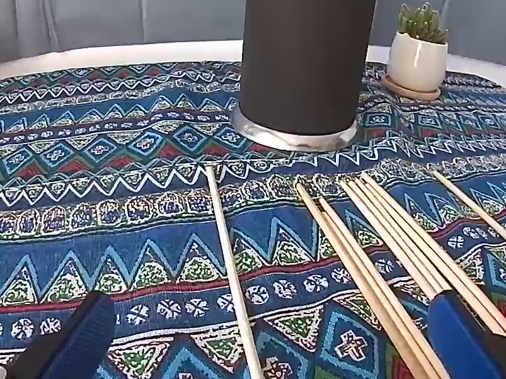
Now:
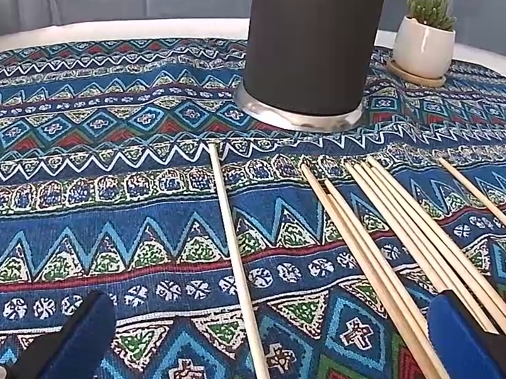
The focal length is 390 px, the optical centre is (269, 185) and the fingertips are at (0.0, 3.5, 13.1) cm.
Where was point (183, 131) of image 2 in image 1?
[181, 155]
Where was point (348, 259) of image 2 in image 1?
[342, 274]
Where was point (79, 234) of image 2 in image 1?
[82, 257]
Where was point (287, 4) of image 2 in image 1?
[278, 27]
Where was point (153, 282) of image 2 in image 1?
[154, 301]
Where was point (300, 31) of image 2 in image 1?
[290, 54]
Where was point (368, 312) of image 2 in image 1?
[362, 325]
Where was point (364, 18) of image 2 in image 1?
[354, 38]
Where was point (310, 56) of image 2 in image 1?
[302, 78]
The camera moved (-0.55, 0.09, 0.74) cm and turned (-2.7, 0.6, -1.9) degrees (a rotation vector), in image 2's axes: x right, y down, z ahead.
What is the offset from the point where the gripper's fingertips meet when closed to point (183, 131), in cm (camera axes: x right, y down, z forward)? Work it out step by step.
In image 1: (181, 155)
Lens distortion: small
Without the rotation = (181, 155) rotated by (2.7, -0.6, 1.9) degrees = (178, 133)
Parallax in x = 178 - 183 = -5 px, too small to triangulate
Depth by eye ≈ 27.6 cm
Right of the camera ≈ -6.3 cm
Down from the camera ≈ -3.9 cm
From the fingertips = (right, down, depth) - fingertips = (-6.3, -3.9, 27.6) - (0.0, 3.5, 13.1) = (-6.3, -7.4, 14.5) cm
Between the fingers? no
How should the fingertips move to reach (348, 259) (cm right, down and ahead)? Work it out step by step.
In image 1: (342, 274)
Lens distortion: small
Without the rotation = (342, 274) rotated by (2.7, -0.6, 1.9) degrees = (334, 257)
Parallax in x = 334 - 348 = -14 px
Pixels from centre = 334 - 269 = 65 px
Depth = (focal length * move right - pixels from centre * move ahead) / parallax = (390 * (-0.55) - 65 * 0.74) / (-14) = (-214.5 - 48.1) / (-14) = -262.6 / (-14) = 18.8 cm
Right of the camera ≈ 3.9 cm
Down from the camera ≈ 3.7 cm
From the fingertips = (right, down, depth) - fingertips = (3.9, 3.7, 18.8) - (0.0, 3.5, 13.1) = (3.9, 0.2, 5.7) cm
Between the fingers? no
